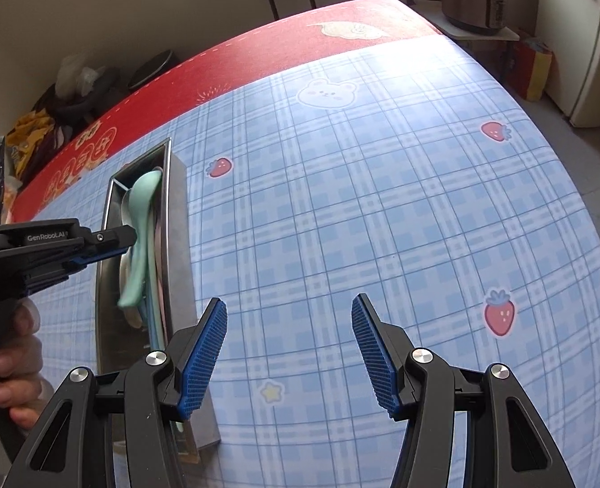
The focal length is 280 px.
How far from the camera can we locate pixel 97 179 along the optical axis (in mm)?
345

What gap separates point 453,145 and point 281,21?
39.7 cm

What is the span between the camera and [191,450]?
0.125 metres

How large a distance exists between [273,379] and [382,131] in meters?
0.215

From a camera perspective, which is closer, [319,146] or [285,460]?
[285,460]

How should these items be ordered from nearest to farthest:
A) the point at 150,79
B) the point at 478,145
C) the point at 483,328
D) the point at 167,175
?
1. the point at 483,328
2. the point at 478,145
3. the point at 167,175
4. the point at 150,79

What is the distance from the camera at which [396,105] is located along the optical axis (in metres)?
0.228

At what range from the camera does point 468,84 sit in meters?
0.214

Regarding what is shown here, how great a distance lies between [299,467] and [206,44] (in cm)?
132.9

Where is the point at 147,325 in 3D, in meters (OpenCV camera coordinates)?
(-0.130, 0.071, 0.205)

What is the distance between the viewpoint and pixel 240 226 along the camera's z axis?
0.736 feet

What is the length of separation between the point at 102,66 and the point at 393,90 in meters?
1.226

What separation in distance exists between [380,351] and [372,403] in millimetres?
94

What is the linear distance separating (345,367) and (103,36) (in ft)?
4.631

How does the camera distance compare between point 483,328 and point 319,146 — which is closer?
point 483,328

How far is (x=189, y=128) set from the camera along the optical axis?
0.307 metres

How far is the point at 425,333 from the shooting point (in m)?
0.154

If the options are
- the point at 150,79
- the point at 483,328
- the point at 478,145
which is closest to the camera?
the point at 483,328

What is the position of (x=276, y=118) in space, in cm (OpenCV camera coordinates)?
(-2.3, -12.9, 26.4)

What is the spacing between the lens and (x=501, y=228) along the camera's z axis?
0.161 m

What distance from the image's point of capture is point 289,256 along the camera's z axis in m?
0.202

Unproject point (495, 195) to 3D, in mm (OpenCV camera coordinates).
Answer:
(149, -35, 170)
